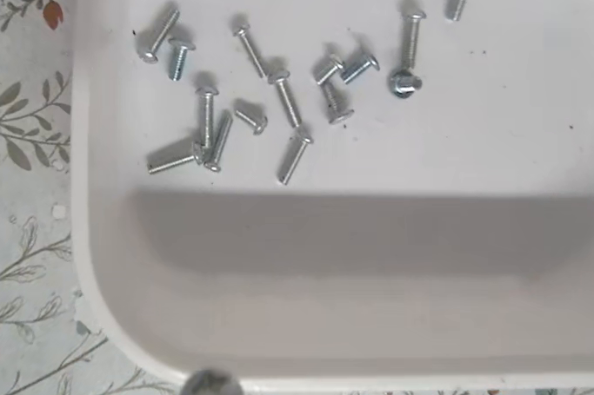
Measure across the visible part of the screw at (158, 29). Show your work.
True size ≈ 2.5 cm
Opposite edges: (143, 61), (172, 4)
Size in pixels = √((172 - 143)² + (61 - 4)²) = 64 px
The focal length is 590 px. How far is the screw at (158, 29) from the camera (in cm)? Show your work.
Depth = focal length × true size / size in pixels = 590 × 2.5 / 64 = 23.0 cm
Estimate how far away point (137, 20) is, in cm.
24.2
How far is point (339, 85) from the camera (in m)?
0.250
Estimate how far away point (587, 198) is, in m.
0.261
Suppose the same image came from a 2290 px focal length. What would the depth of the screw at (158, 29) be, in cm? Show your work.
Depth = focal length × true size / size in pixels = 2290 × 2.5 / 64 = 89.5 cm
